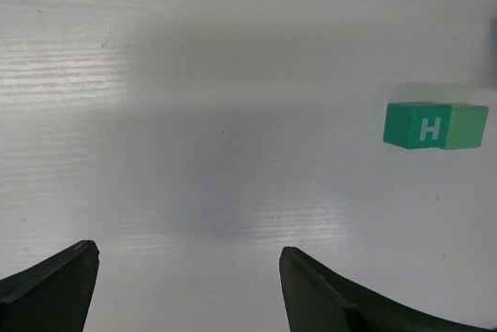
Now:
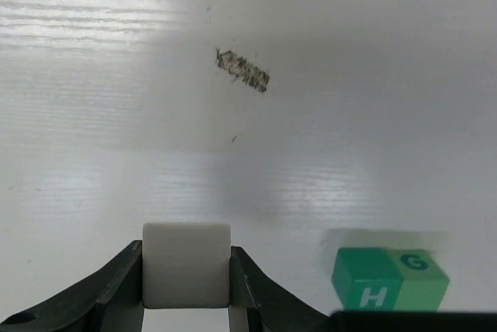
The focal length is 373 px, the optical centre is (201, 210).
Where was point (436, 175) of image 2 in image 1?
[459, 25]
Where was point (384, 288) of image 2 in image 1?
[438, 118]
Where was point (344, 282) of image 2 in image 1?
[400, 125]
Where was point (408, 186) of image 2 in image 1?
[438, 37]
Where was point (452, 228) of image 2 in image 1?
[474, 79]
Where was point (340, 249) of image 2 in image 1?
[389, 105]
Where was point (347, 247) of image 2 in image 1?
[395, 102]
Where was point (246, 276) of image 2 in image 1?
on the gripper
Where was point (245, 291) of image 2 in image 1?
on the gripper
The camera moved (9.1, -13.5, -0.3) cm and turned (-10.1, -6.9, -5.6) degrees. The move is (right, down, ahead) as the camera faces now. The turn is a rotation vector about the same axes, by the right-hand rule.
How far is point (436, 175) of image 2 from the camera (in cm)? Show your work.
In image 1: (459, 25)
Lens distortion: small
With the camera's turn undone = (459, 25) rotated by (10.1, 6.9, 5.6) degrees = (594, -57)
Disparity in y = -57 − 175 = -232 px
Pixels from centre = -57 − 210 = -267 px
Depth = (focal length × move down − pixels from centre × move ahead) ÷ disparity = (373 × (-13.5) − (-267) × (-0.3)) ÷ (-232) = (-5035.5 − 80.1) ÷ (-232) = -5115.6 ÷ (-232) = 22.1 cm
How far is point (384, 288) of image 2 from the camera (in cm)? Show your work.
In image 1: (438, 118)
Lens distortion: small
With the camera's turn undone = (438, 118) rotated by (10.1, 6.9, 5.6) degrees = (537, 62)
Disparity in y = 62 − 288 = -226 px
Pixels from centre = 62 − 210 = -148 px
Depth = (focal length × move down − pixels from centre × move ahead) ÷ disparity = (373 × (-13.5) − (-148) × (-0.3)) ÷ (-226) = (-5035.5 − 44.4) ÷ (-226) = -5079.9 ÷ (-226) = 22.5 cm
